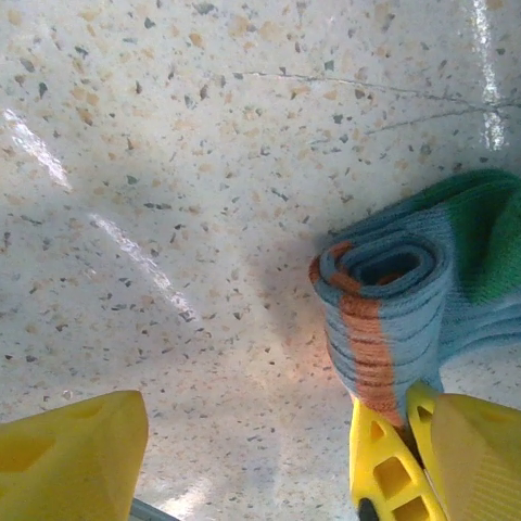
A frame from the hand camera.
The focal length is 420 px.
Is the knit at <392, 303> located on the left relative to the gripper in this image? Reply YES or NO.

NO

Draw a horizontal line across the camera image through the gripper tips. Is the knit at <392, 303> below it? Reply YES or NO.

NO

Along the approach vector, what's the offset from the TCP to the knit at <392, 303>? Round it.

1 in

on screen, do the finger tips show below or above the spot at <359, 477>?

above

